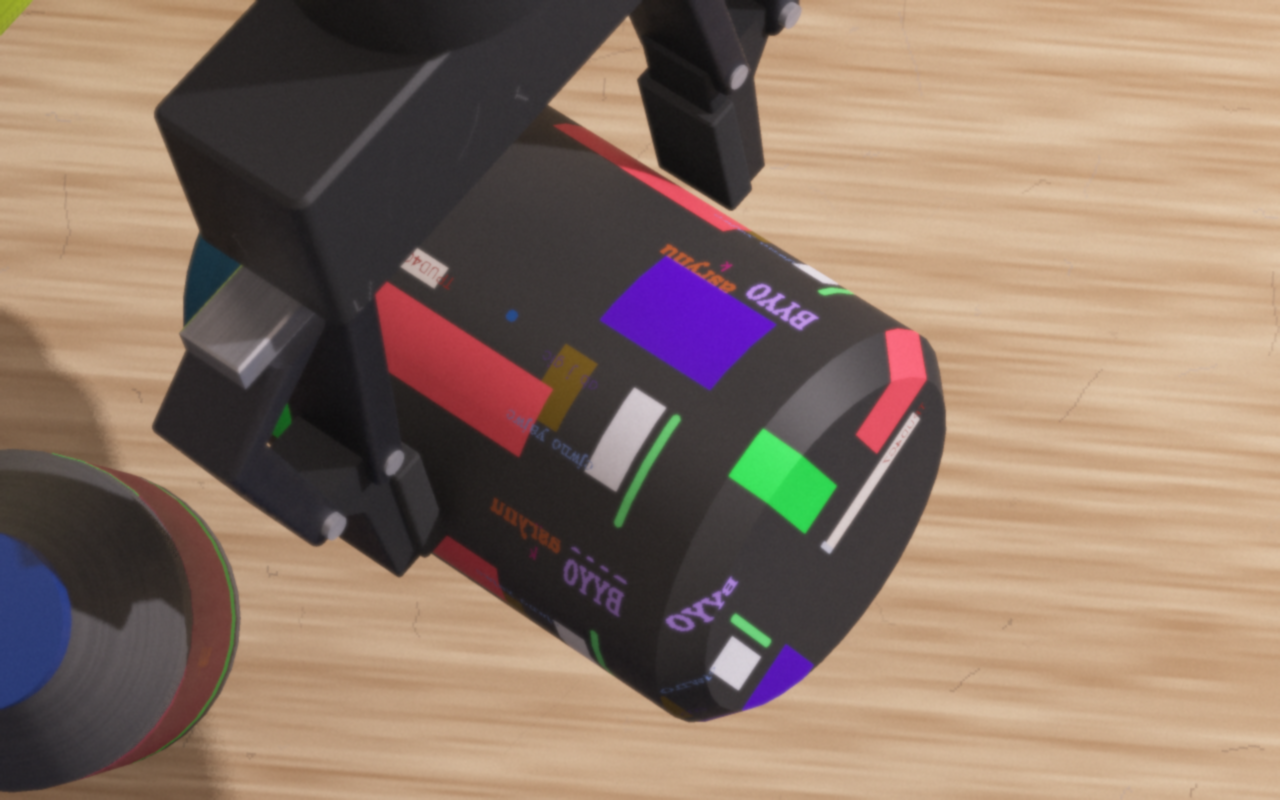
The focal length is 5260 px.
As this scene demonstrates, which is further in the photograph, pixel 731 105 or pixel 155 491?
pixel 155 491

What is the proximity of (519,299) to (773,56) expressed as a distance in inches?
6.47

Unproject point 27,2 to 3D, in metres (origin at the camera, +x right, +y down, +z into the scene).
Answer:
(-0.118, -0.076, 1.010)

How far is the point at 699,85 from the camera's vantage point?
90.4cm

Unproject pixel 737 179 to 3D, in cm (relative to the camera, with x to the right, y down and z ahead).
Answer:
(1.7, -3.9, 92.8)

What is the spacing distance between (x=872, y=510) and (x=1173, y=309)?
147 mm

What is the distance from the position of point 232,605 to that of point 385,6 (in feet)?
0.83

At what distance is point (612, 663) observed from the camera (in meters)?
0.90

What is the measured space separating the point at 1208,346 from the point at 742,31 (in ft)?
0.58

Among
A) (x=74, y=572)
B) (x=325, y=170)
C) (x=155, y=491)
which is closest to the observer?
(x=325, y=170)

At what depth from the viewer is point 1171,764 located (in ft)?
3.41

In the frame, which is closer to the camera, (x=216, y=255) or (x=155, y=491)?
(x=216, y=255)

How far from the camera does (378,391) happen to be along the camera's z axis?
2.814 ft

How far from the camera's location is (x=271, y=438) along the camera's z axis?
938 mm

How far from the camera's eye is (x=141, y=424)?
3.420 feet

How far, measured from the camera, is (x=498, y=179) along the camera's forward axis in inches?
35.83

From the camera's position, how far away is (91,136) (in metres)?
1.04
